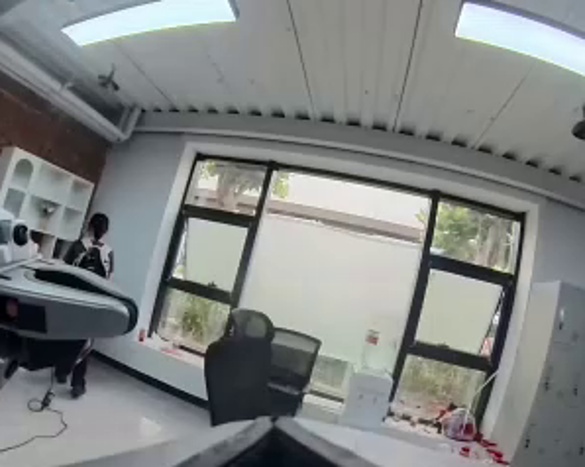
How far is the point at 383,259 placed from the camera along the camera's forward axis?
2.863 meters

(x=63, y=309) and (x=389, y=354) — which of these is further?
(x=389, y=354)

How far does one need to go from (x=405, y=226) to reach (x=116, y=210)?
3.211m

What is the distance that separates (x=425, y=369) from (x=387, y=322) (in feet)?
2.938

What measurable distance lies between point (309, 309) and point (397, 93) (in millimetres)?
2063

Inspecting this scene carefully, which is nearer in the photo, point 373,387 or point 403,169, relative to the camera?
point 373,387

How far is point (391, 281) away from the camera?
2.797 meters

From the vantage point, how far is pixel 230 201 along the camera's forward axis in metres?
3.309

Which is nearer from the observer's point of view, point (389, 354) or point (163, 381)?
point (389, 354)

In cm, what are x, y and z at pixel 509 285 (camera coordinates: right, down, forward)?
(212.7, 45.0, 252.7)

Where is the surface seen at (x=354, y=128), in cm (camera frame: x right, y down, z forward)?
(58.0, -99.1, 273.9)

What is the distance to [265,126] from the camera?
292.7cm

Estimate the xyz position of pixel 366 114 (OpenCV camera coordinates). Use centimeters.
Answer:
(64.5, -104.9, 253.8)

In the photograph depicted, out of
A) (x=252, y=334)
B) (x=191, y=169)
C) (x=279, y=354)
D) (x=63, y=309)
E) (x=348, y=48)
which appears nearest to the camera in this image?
(x=63, y=309)

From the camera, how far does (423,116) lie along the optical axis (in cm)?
231.2

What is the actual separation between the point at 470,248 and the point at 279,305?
200.8cm

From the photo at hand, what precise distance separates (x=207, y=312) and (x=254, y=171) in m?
1.663

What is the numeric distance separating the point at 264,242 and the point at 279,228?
22.1 cm

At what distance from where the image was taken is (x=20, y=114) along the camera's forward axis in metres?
2.177

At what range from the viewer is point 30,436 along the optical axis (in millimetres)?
1207

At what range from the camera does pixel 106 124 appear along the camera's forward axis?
9.526ft

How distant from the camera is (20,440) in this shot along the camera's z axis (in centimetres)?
112.7

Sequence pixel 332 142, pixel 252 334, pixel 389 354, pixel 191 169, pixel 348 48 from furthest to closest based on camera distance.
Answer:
pixel 191 169 → pixel 332 142 → pixel 389 354 → pixel 348 48 → pixel 252 334
